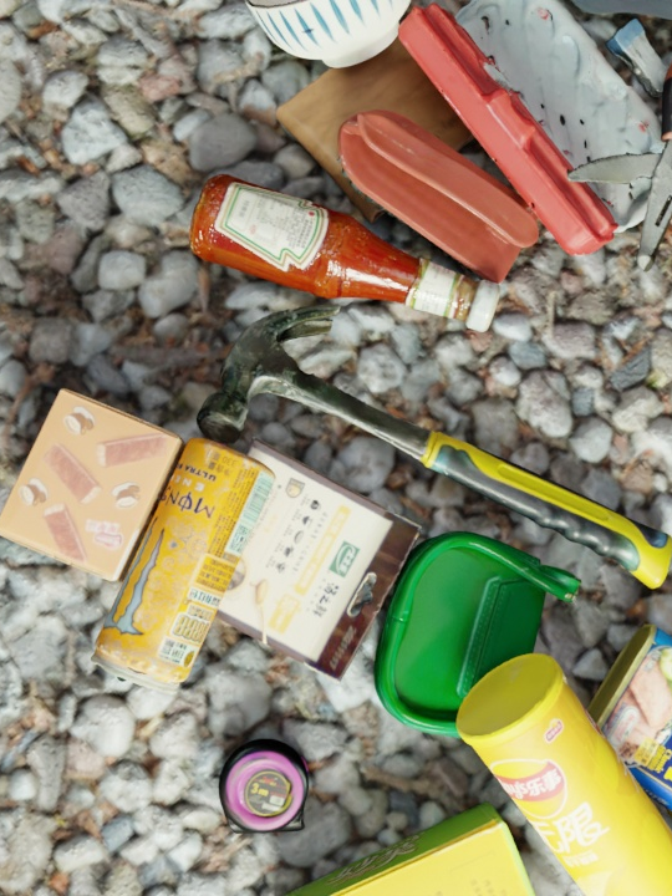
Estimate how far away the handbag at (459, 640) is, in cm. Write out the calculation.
Opposite edges: (513, 546), (387, 712)
Physical size across the view: about 13.5 cm
Size in the image = sqrt((513 - 387)^2 + (712 - 546)^2) = 208 px
Focal length: about 1140 px
Depth = focal length * physical size / size in the image = 1140 * 13.5 / 208 = 74.0 cm
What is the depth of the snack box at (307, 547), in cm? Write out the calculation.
Opposite edges: (247, 451), (418, 541)
Physical size across the view: about 12.5 cm
Size in the image = sqrt((418 - 247)^2 + (541 - 451)^2) = 193 px
Depth = focal length * physical size / size in the image = 1140 * 12.5 / 193 = 73.8 cm
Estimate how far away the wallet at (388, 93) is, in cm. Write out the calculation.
Opposite edges: (280, 105), (372, 221)
Physical size across the view: about 10.4 cm
Size in the image = sqrt((372 - 280)^2 + (221 - 105)^2) = 148 px
Depth = focal length * physical size / size in the image = 1140 * 10.4 / 148 = 80.1 cm
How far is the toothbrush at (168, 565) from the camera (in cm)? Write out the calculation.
Opposite edges: (221, 448), (124, 677)
Physical size across the view: about 16.3 cm
Size in the image = sqrt((221 - 124)^2 + (677 - 448)^2) = 249 px
Depth = focal length * physical size / size in the image = 1140 * 16.3 / 249 = 74.6 cm
